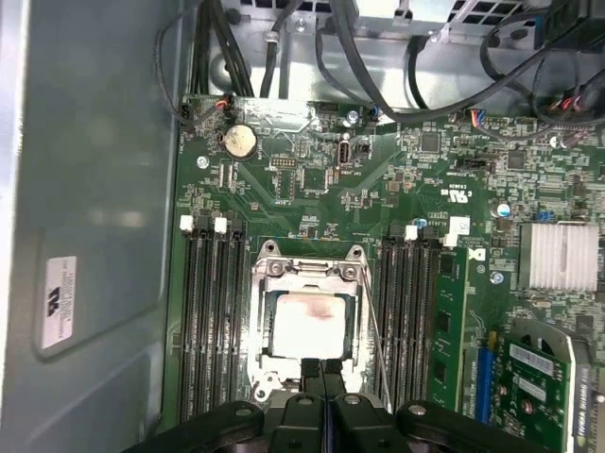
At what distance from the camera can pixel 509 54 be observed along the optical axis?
0.855ft

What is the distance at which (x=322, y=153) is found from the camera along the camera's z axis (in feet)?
0.80

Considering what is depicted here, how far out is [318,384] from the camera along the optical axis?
13.6 cm

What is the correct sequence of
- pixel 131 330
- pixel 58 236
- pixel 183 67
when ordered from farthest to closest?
pixel 183 67
pixel 131 330
pixel 58 236

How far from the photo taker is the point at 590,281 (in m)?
0.24

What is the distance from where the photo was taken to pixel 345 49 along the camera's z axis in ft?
0.60

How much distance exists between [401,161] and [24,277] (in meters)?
0.21

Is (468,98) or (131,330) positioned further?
(468,98)

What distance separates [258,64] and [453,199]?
0.526 ft

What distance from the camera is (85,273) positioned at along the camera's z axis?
5.68 inches

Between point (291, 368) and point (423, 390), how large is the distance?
0.09 meters

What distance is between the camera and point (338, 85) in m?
0.23

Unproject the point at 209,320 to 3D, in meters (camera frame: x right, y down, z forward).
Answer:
(-0.057, 0.057, 0.237)

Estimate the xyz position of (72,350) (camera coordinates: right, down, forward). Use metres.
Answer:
(-0.085, 0.045, 0.139)

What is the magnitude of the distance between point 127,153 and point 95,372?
0.320ft

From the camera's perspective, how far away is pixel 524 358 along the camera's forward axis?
202 mm

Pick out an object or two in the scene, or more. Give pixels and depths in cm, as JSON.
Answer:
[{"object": "cover", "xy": [307, 272], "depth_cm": 23.5}, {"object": "cpu", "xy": [307, 326], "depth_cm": 23.2}]

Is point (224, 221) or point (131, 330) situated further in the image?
point (224, 221)
